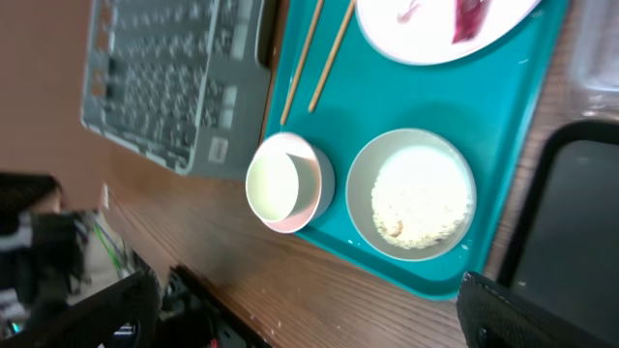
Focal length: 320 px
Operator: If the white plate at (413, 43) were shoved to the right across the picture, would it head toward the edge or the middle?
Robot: The edge
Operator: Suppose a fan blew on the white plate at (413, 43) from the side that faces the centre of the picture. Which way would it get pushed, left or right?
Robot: Right
